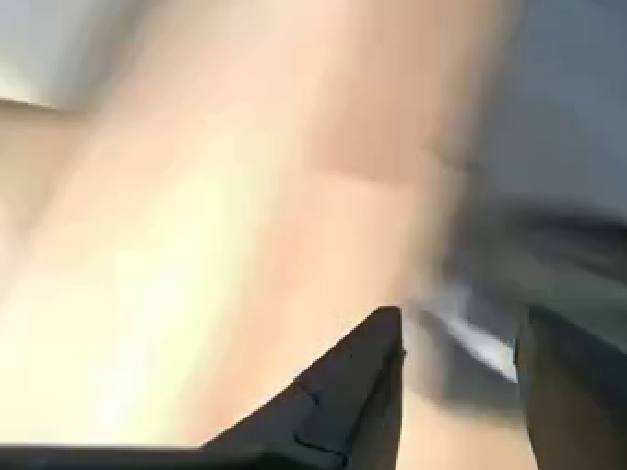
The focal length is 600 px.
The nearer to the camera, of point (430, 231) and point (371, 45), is point (430, 231).
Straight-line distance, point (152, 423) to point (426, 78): 15.2 cm.
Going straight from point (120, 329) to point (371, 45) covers 14.0 cm.
